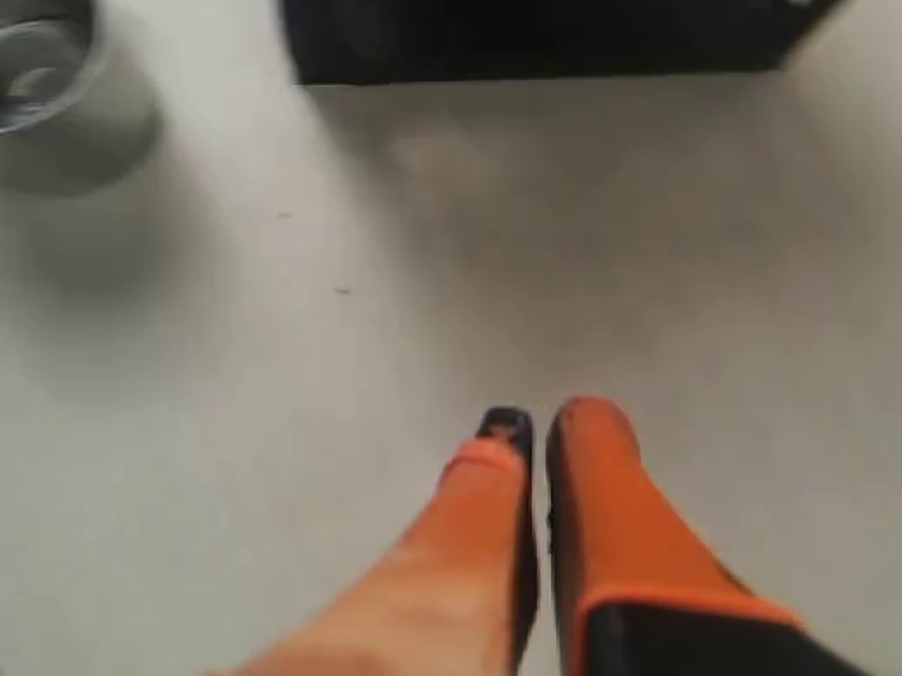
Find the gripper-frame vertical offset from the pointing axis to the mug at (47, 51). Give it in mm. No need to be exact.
up 23
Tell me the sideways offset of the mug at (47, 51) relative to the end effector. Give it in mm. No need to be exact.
left 197
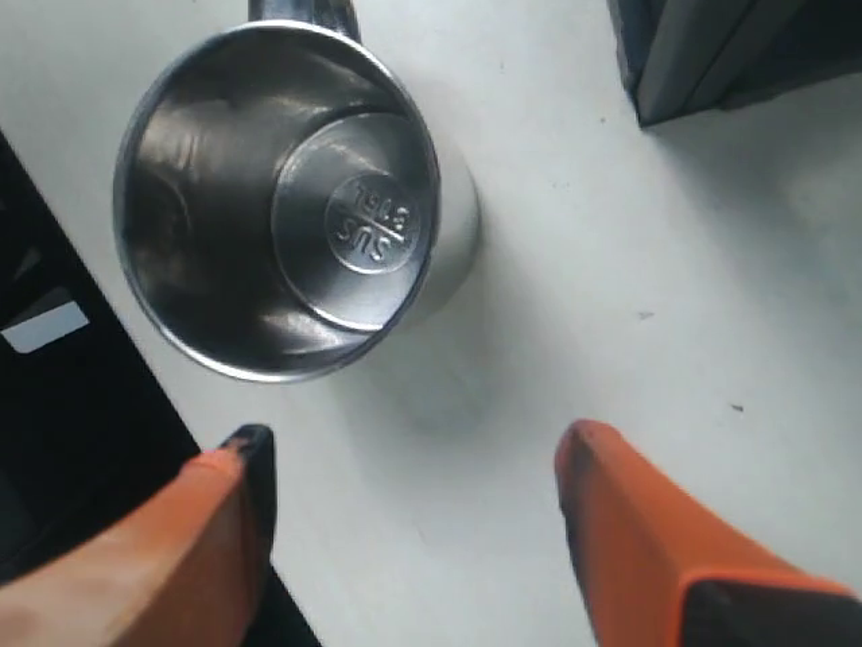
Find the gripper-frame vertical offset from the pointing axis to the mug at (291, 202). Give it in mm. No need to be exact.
up 26
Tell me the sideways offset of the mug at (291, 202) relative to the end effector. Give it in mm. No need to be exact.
left 42
